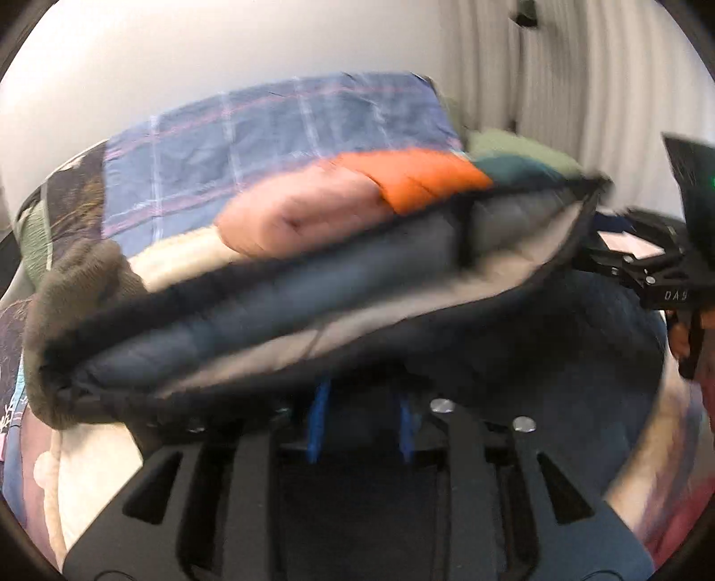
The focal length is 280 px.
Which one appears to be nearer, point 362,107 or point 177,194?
point 177,194

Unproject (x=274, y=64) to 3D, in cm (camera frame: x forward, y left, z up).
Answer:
(89.1, 37.5, 97.4)

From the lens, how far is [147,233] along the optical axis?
2.282ft

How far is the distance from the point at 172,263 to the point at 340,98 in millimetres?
896

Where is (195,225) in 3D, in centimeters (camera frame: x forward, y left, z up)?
(74.9, 51.4, 18.4)

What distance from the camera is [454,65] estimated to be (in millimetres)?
1188

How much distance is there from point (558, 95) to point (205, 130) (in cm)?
148.3

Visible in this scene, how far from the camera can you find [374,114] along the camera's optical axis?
3.242 feet

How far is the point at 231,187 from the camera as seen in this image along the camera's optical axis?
836mm

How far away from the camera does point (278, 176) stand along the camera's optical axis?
383 mm

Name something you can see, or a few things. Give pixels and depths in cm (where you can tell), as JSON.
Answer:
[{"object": "dark navy quilted garment", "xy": [286, 295]}, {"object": "plaid blue bedcover", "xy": [268, 139], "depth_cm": 87.1}]

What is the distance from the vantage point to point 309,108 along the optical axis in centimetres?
90.9

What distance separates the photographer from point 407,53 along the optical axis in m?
1.095

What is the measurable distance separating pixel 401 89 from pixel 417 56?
1.369 ft

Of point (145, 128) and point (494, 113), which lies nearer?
point (145, 128)

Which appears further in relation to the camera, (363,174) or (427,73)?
(427,73)

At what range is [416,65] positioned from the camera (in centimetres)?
115.4

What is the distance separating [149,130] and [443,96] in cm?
135.7
